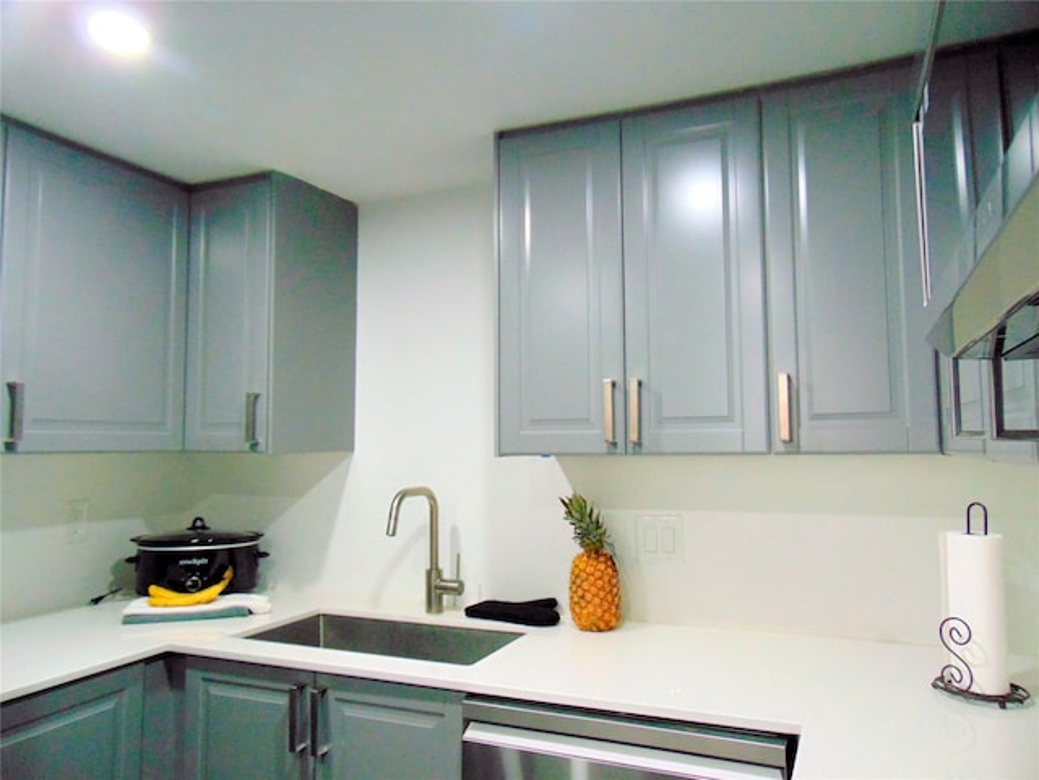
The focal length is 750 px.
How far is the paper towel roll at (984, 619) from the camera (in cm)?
152.3
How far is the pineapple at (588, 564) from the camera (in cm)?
206.2
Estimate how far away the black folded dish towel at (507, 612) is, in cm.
215.6
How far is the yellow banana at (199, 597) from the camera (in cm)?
231.4
